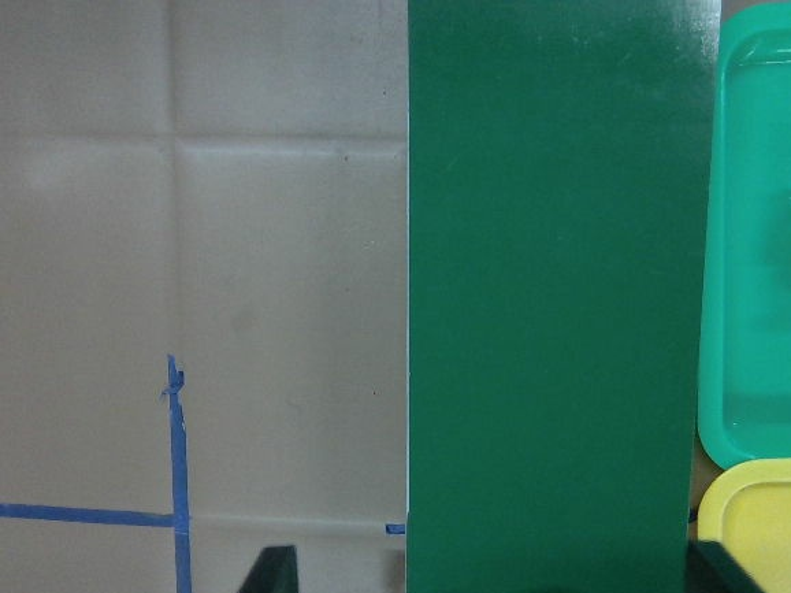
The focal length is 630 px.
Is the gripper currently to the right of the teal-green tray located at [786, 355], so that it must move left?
No
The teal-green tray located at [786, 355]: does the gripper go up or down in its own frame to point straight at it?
up
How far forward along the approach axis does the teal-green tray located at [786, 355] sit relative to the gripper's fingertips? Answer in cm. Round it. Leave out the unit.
23
